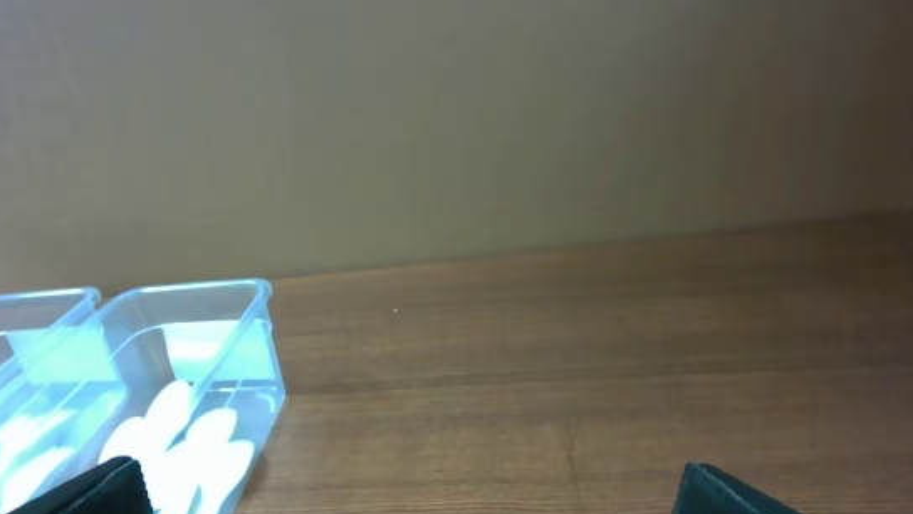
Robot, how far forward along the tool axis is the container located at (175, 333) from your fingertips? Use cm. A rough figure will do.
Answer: 31 centimetres
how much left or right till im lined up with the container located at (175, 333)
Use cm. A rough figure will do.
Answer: 19 centimetres left
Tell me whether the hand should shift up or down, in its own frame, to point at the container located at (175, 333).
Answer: down
